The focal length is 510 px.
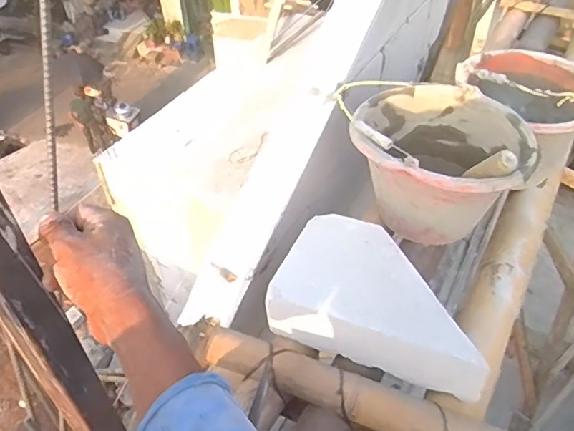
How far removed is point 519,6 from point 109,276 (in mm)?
1696

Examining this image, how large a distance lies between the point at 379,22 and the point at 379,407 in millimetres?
771

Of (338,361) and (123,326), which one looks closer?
(123,326)

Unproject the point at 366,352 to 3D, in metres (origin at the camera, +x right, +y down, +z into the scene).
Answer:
(0.116, 0.199, 0.736)

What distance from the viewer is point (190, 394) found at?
32.6 cm

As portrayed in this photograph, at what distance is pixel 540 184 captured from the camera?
1029 millimetres

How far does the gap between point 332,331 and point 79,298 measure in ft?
1.459

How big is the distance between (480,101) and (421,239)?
27.0 cm

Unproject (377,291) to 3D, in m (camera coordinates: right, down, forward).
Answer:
(0.131, 0.109, 0.735)

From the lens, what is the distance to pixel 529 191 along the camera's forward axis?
1.021 meters

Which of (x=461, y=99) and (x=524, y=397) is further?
(x=524, y=397)

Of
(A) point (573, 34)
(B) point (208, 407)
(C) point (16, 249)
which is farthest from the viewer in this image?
(A) point (573, 34)

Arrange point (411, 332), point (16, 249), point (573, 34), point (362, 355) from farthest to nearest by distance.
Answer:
point (573, 34) > point (362, 355) > point (411, 332) > point (16, 249)

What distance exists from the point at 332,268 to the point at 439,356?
198 millimetres

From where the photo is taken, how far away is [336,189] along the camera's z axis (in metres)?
1.144

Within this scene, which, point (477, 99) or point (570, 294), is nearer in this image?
point (477, 99)

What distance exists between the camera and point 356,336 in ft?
2.365

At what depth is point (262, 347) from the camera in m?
0.762

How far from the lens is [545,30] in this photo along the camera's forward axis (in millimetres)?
1603

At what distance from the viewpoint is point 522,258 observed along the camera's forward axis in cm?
90.4

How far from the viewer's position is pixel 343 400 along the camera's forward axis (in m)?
0.695

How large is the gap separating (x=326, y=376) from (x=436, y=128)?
533 mm

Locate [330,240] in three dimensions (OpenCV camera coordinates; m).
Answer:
(0.069, 0.039, 0.806)
